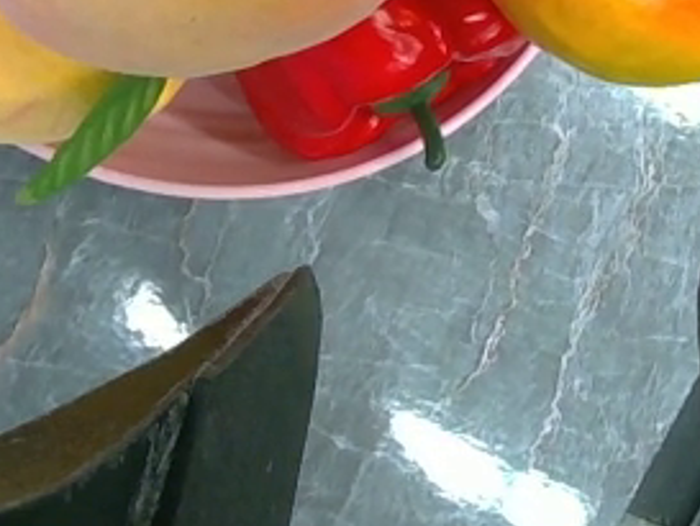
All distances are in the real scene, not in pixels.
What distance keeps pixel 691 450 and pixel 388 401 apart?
0.351 ft

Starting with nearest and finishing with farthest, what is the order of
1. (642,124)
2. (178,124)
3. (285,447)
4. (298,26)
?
(285,447), (298,26), (178,124), (642,124)

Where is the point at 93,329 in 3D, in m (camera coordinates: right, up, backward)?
(-0.067, -0.017, -0.287)

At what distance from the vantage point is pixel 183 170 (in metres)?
0.259

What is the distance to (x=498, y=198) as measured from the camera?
0.292m

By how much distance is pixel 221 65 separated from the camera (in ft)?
0.550

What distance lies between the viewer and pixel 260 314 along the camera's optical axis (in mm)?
126

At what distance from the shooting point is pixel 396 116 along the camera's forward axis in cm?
25.5

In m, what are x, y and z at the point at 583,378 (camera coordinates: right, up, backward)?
(0.070, -0.035, -0.301)

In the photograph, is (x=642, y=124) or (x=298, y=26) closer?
(x=298, y=26)

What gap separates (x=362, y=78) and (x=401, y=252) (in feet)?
0.289

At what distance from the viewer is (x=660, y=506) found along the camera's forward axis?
328mm

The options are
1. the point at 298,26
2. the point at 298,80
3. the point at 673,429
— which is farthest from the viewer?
the point at 673,429

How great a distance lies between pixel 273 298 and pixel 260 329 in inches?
0.53

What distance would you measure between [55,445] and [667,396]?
0.812 feet

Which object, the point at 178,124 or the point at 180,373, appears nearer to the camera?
the point at 180,373

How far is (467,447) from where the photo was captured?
0.986 ft

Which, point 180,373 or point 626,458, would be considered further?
point 626,458

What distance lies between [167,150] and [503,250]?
9.9cm

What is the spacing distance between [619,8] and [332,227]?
127 mm

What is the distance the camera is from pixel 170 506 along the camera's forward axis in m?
0.091

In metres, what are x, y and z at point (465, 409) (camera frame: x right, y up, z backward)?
(0.034, -0.043, -0.299)

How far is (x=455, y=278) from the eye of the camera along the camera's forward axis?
0.294 meters
